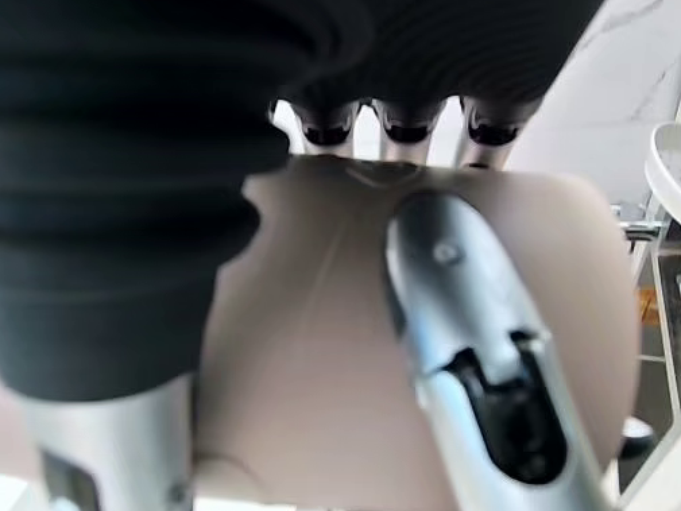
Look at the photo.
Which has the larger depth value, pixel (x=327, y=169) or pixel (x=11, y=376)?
My answer is pixel (x=327, y=169).
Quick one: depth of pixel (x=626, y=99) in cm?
57.1 centimeters from the camera.
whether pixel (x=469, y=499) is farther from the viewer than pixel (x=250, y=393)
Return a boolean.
false
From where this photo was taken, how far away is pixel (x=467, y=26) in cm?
6.3 centimeters, roughly.
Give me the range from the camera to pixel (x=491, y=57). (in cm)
Roughly 6.9 centimeters.
